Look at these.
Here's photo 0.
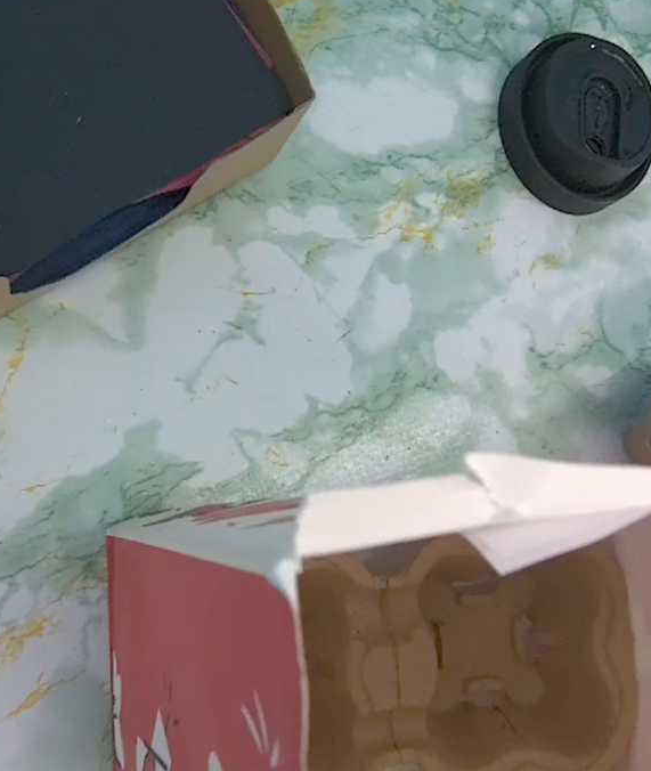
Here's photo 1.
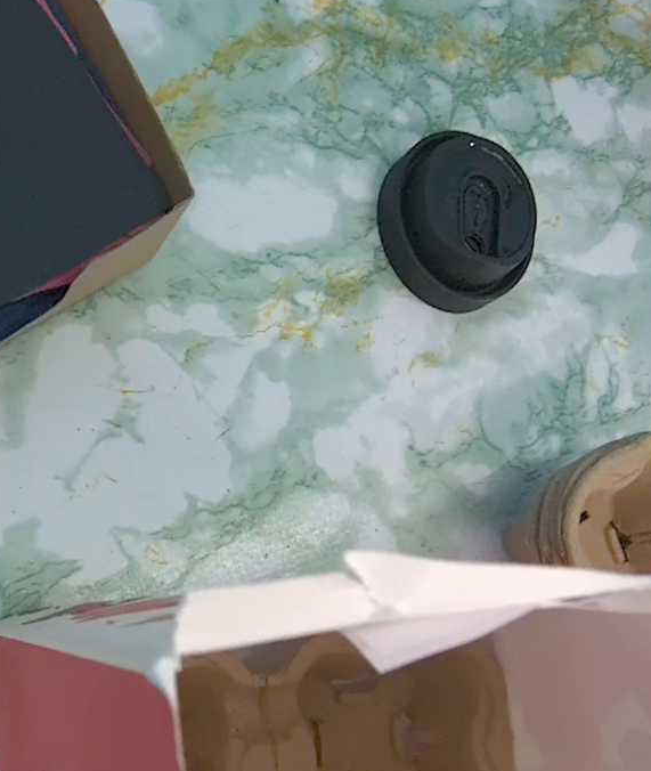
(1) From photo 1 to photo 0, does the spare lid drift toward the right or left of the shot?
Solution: right
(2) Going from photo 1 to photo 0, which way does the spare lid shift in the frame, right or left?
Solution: right
